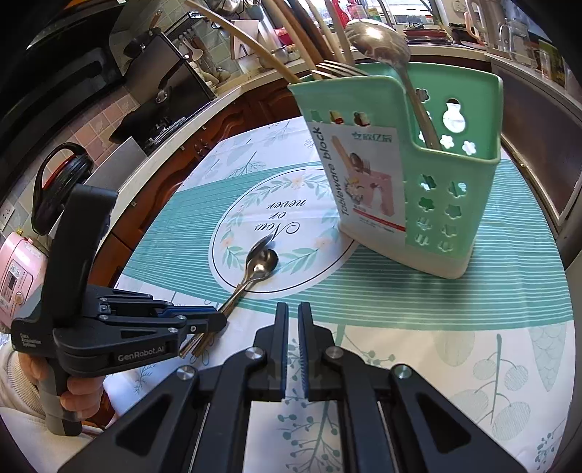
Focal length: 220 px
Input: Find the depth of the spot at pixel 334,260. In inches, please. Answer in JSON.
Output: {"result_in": 8.0}
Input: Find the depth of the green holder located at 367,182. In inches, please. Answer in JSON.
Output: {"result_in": 5.2}
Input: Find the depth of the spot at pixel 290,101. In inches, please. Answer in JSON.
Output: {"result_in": 34.4}
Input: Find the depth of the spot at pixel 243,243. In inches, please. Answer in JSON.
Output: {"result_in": 10.6}
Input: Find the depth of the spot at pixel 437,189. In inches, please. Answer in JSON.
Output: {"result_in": 4.0}
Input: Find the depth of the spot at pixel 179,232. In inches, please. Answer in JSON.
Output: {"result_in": 14.4}
